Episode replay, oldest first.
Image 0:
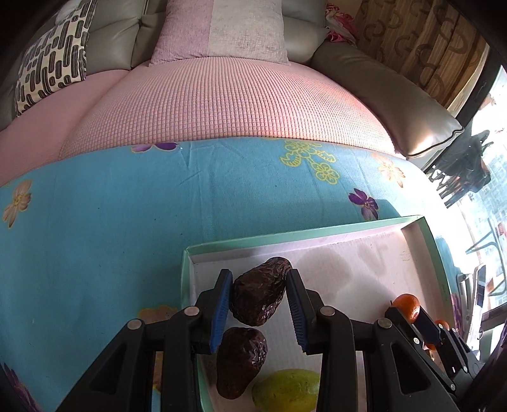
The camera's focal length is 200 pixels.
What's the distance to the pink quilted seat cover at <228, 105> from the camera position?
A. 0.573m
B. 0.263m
B. 0.263m
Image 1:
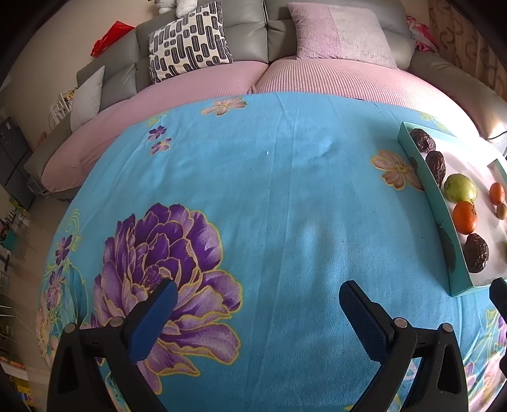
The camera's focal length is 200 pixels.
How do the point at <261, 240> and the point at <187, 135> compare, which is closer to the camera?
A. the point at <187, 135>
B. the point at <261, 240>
B. the point at <261, 240>
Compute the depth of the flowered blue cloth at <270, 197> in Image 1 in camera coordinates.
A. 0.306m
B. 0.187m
B. 0.187m
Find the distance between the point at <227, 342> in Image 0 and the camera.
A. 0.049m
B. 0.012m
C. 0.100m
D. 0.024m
C. 0.100m
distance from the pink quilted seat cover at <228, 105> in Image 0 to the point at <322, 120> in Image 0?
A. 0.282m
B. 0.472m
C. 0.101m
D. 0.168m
D. 0.168m
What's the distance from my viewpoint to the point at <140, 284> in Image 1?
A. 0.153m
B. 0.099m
A. 0.153m
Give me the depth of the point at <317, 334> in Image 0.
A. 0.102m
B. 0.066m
B. 0.066m
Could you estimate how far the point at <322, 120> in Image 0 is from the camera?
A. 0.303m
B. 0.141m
A. 0.303m
